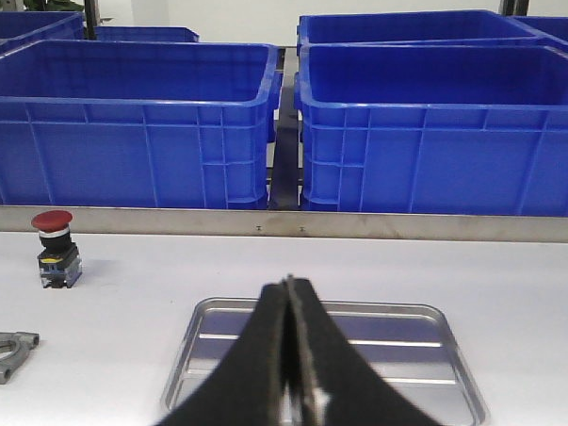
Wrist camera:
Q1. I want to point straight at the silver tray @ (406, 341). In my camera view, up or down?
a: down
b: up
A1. a

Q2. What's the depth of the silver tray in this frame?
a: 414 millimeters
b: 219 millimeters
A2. a

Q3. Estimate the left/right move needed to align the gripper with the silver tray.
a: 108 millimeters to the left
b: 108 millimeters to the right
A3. b

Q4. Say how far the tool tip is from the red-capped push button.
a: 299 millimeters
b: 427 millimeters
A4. b

